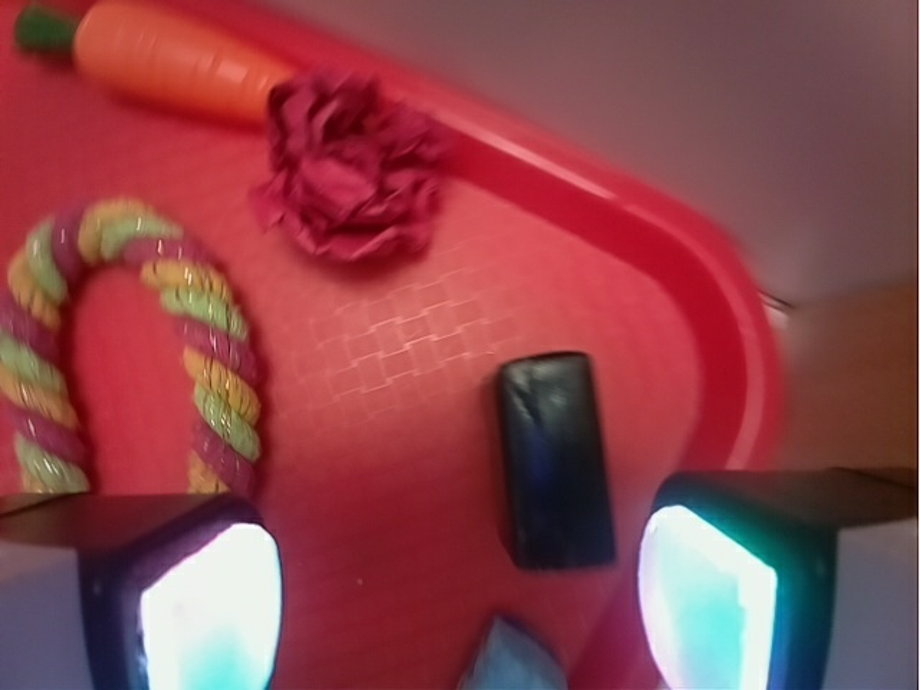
Does the small matte black rectangular box stretch wider than 10 millimetres? Answer: yep
From end to end, how long is the small matte black rectangular box? Answer: approximately 46 millimetres
